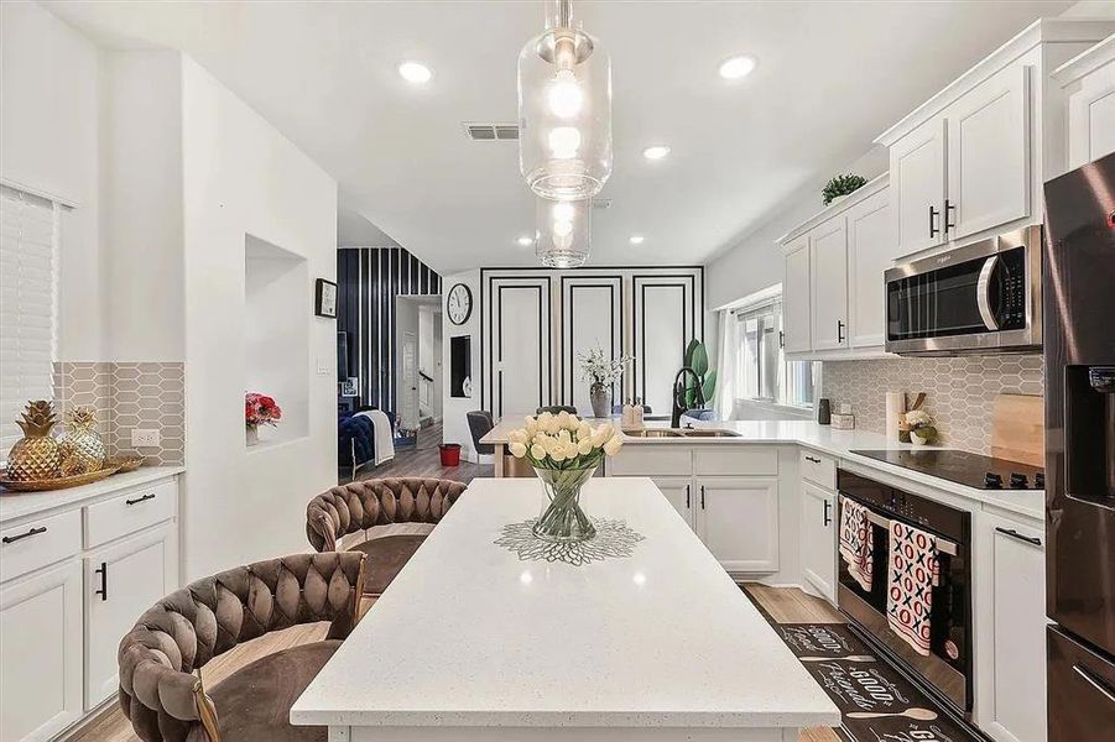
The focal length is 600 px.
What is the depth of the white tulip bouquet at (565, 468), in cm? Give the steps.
Edges: (563, 410), (563, 541)
True size ≈ 34.0 cm
Size in pixels = 541 - 410 = 131 px
Depth = focal length · true size / size in pixels = 600 · 34.0 / 131 = 155.7 cm
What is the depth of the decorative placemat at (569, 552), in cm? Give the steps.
Edges: (493, 542), (643, 540)
True size ≈ 38.5 cm
Size in pixels = √((643 - 493)² + (542 - 540)²) = 150 px
Depth = focal length · true size / size in pixels = 600 · 38.5 / 150 = 154.0 cm
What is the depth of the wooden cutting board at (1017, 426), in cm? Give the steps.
Edges: (1017, 394), (1017, 462)
True size ≈ 28.3 cm
Size in pixels = 462 - 394 = 68 px
Depth = focal length · true size / size in pixels = 600 · 28.3 / 68 = 249.7 cm
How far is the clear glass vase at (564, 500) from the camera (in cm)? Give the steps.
Edges: (565, 469), (565, 541)
True size ≈ 19.1 cm
Size in pixels = 541 - 469 = 72 px
Depth = focal length · true size / size in pixels = 600 · 19.1 / 72 = 159.2 cm
